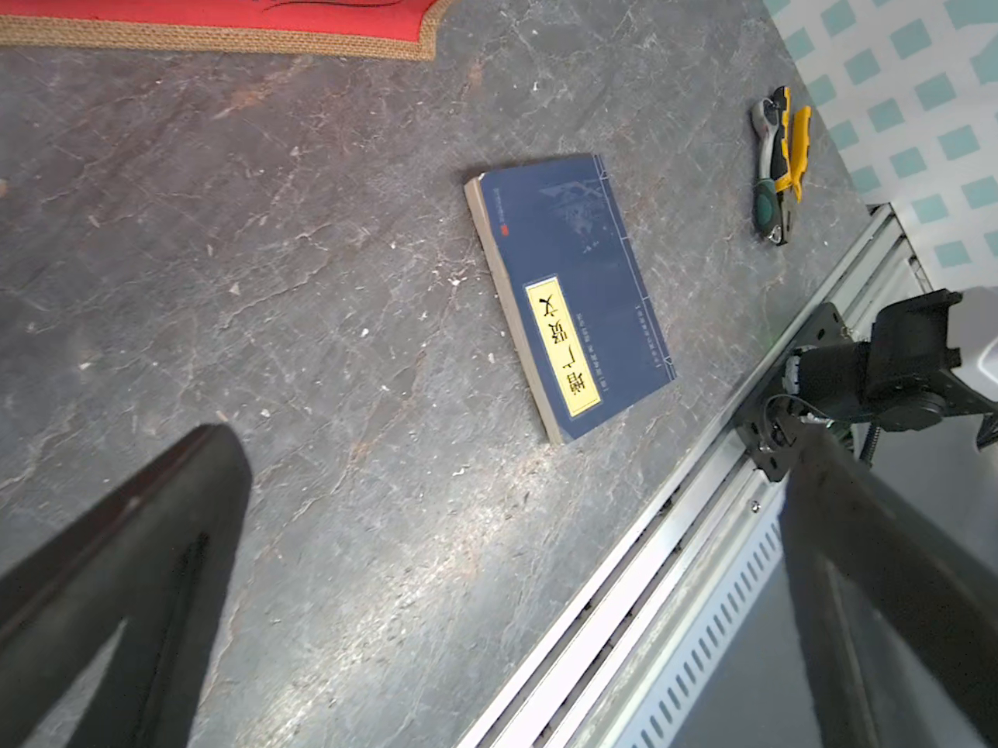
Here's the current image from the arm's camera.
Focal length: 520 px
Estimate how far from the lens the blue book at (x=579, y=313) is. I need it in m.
I'd estimate 0.361 m.
